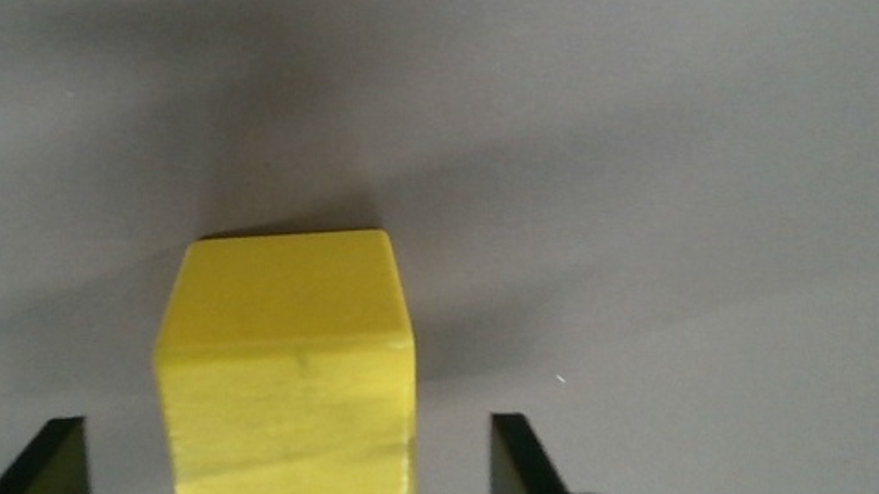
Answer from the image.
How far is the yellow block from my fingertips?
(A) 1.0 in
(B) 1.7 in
B

